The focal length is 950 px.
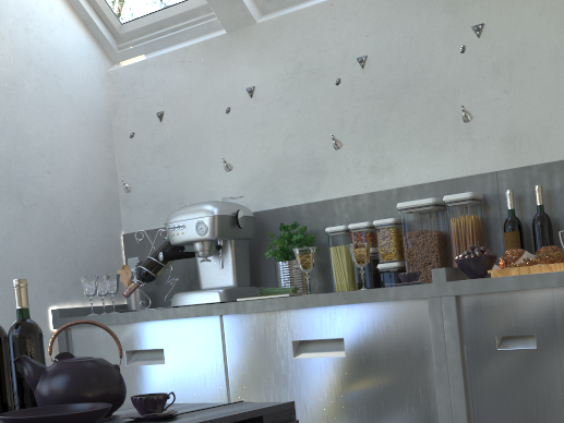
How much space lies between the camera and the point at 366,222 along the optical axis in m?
4.10

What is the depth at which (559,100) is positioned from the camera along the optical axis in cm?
382

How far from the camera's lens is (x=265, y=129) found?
4588mm

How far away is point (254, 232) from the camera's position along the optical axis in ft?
15.1

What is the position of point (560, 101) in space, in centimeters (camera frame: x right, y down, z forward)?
(106, -41, 382)

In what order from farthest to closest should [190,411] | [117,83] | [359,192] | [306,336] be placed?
[117,83] > [359,192] > [306,336] > [190,411]

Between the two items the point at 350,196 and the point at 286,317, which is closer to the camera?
the point at 286,317

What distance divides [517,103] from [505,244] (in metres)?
0.56

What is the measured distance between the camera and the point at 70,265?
4.75 meters

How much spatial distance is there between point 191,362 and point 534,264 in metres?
1.54

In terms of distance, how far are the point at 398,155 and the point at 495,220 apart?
0.52 metres

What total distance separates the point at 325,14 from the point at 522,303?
174cm

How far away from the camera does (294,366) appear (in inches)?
150

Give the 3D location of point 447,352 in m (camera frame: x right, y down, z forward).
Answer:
(0.58, 0.50, 3.41)

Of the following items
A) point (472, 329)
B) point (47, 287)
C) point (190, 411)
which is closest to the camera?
point (190, 411)

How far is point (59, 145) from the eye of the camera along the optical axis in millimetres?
4816

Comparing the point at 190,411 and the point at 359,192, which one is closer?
the point at 190,411

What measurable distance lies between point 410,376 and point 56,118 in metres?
2.33

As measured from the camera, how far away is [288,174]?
4.51 metres

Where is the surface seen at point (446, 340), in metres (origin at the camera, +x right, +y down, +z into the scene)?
(0.58, 0.46, 3.42)

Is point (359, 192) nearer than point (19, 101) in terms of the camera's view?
Yes

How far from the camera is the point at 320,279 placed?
14.4ft

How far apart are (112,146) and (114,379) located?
3.18 m
